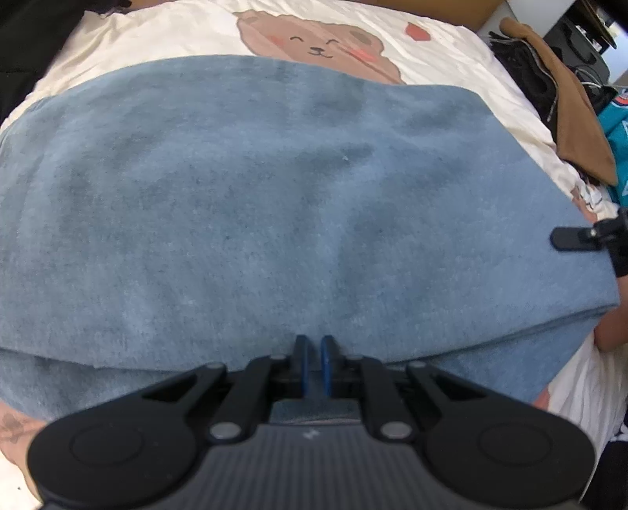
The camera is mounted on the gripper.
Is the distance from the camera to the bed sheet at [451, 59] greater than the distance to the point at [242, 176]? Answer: yes
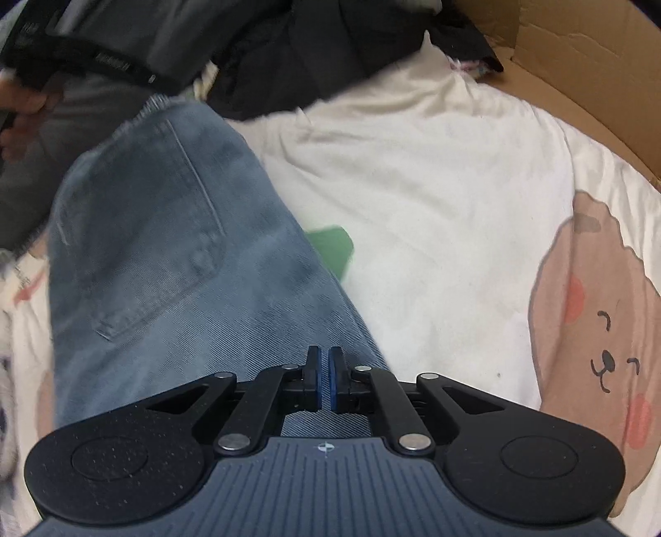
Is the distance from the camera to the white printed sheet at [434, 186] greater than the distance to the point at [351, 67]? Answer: no
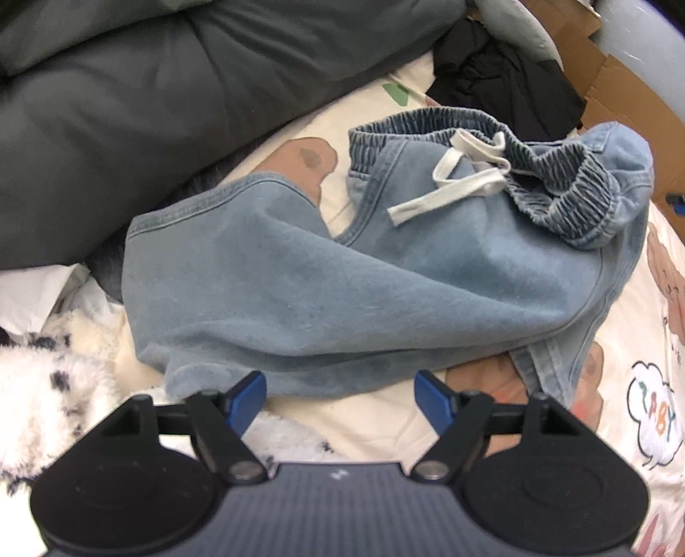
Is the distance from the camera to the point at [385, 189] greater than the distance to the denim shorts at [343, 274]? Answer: yes
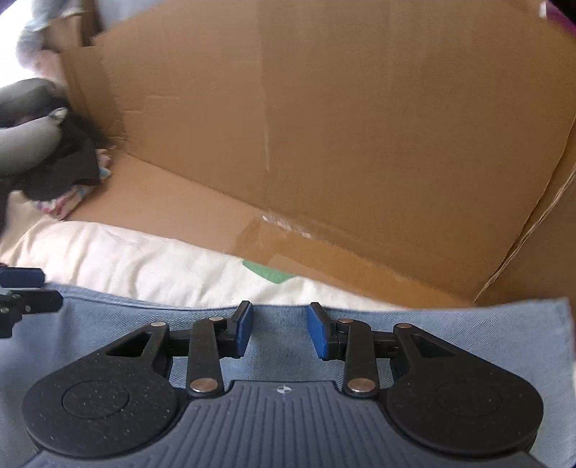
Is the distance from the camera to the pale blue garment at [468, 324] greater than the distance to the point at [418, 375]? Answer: yes
